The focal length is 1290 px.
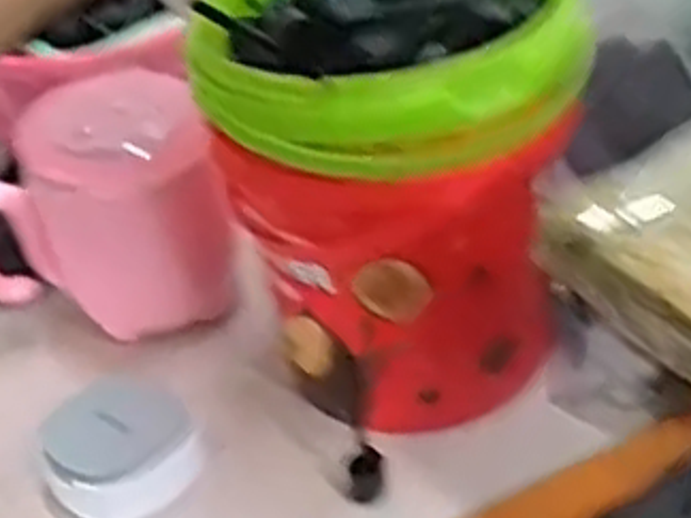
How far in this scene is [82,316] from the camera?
0.566 meters

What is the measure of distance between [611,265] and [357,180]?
4.13 inches

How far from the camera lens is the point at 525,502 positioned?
446mm

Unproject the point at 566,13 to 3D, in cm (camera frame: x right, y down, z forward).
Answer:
(7.2, -7.9, 41.9)

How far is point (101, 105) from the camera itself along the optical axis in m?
0.531

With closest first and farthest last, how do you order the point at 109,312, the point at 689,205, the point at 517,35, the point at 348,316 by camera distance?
the point at 689,205 < the point at 517,35 < the point at 348,316 < the point at 109,312

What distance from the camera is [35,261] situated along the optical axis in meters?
0.545

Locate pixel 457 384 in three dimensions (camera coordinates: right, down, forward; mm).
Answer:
(42, 47, 479)

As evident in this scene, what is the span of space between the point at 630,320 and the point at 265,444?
0.641ft

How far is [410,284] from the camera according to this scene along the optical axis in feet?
1.509

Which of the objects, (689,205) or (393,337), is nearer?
(689,205)

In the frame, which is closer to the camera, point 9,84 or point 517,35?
point 517,35

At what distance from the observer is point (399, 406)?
0.479m

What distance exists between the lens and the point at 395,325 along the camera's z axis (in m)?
0.461

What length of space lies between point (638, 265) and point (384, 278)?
0.455ft

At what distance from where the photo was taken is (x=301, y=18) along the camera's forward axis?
0.430m

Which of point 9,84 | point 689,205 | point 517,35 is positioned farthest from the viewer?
point 9,84

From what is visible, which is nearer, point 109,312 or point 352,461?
point 352,461

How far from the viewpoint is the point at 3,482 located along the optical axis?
0.506m

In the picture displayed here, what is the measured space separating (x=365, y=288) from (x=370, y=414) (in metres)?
0.054

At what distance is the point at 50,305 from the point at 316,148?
21.7 centimetres

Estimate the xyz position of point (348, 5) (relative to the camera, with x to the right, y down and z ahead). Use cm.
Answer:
(0.1, -8.0, 41.4)

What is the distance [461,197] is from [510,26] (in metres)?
0.056
